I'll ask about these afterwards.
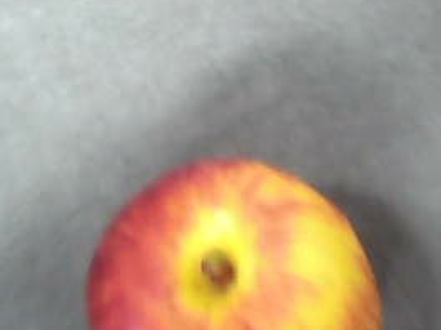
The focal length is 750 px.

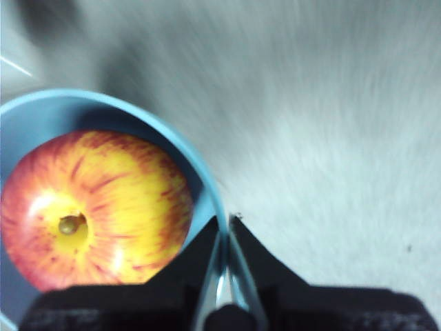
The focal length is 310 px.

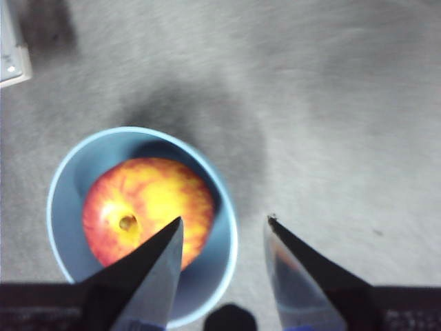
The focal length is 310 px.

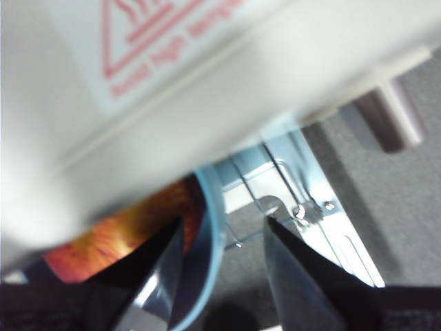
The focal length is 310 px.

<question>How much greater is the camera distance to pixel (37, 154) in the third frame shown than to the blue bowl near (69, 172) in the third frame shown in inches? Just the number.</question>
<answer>2.6</answer>
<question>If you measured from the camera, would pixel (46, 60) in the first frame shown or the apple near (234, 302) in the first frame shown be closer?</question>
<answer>apple near (234, 302) in the first frame shown</answer>
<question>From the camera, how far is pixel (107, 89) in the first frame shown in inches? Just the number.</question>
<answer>10.8</answer>
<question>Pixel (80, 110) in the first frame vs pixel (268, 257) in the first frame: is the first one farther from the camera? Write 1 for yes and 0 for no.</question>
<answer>1</answer>
